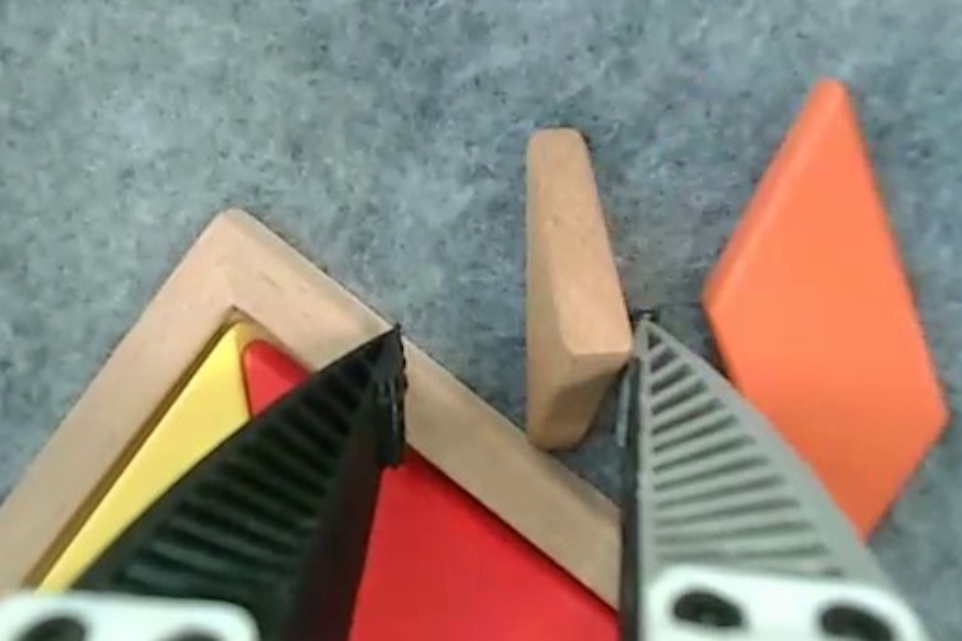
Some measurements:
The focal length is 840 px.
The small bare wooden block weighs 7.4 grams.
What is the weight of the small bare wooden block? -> The small bare wooden block weighs 7.4 grams.
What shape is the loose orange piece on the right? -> It is a four-sided, slanted shape like a parallelogram.
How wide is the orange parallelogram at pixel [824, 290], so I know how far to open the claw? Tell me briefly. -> 0.025 m or so.
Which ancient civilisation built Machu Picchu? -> The Inca
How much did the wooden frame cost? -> Can't tell from the photo.
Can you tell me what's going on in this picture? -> A two-fingered gripper hovers over a mottled blue-grey surface with a wooden frame holding colourful flat pieces, plus a couple of loose pieces beside it.
